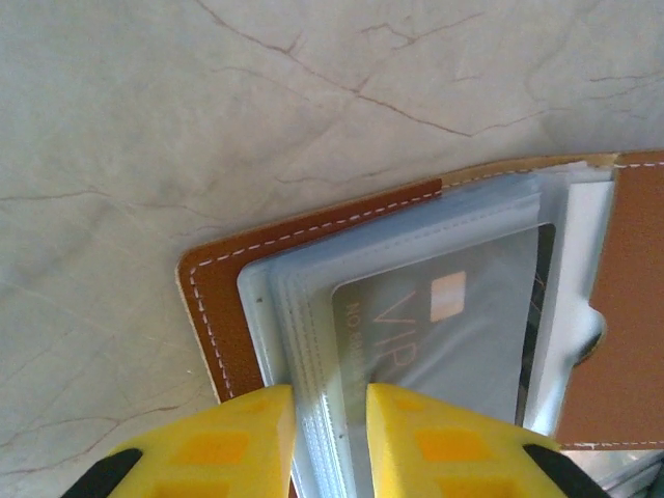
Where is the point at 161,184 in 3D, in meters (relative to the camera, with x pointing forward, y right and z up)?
(0.068, -0.028, 0.011)

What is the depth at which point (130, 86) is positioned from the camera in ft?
0.199

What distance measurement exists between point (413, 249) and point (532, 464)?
1.58 inches

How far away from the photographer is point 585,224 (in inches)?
3.67

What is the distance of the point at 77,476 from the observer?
8.7cm

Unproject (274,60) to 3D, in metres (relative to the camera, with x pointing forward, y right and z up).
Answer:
(0.067, -0.009, 0.032)

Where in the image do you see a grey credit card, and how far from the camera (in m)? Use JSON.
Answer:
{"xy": [457, 332], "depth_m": 0.092}

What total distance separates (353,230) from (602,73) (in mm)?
75

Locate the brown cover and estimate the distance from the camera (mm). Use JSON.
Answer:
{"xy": [208, 301], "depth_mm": 78}

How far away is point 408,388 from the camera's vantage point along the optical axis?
3.72 inches

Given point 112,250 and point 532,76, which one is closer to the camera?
point 112,250

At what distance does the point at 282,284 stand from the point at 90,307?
0.035m

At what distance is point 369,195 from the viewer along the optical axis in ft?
0.280

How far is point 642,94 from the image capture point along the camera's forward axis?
0.107 meters

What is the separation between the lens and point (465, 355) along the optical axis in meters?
0.096

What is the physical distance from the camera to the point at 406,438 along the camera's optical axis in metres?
0.066

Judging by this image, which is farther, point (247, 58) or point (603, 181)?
point (603, 181)
